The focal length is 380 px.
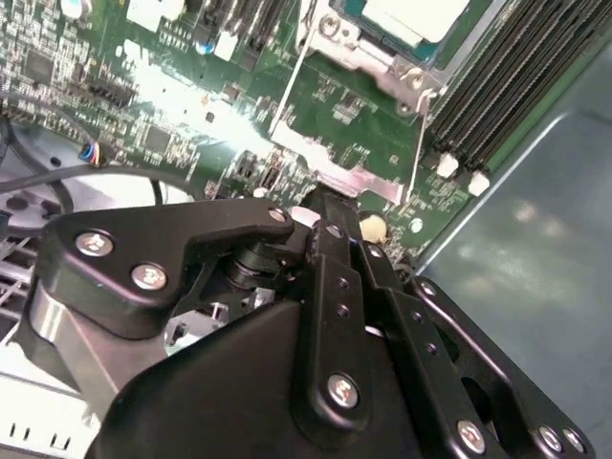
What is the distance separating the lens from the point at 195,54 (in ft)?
0.56

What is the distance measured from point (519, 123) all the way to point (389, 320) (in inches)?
5.70

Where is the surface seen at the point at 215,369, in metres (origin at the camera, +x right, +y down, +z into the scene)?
(-0.014, 0.023, 0.062)

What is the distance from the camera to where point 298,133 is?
0.624ft

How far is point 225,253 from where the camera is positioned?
10.6 cm

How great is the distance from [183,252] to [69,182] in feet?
0.59

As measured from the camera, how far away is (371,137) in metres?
0.19

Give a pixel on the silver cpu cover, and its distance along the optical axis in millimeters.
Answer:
(368, 56), 166 millimeters

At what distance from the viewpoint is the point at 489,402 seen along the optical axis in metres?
0.10

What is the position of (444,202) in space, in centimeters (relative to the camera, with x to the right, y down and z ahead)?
(7.9, -1.4, 21.3)

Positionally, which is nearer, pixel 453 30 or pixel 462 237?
pixel 453 30

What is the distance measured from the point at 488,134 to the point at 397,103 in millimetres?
50

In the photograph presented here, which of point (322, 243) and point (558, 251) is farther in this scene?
point (558, 251)

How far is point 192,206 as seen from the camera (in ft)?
0.31

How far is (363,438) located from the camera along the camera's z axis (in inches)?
2.48

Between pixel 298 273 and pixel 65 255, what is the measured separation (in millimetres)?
66

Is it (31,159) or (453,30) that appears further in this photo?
(31,159)

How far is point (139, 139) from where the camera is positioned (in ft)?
0.62
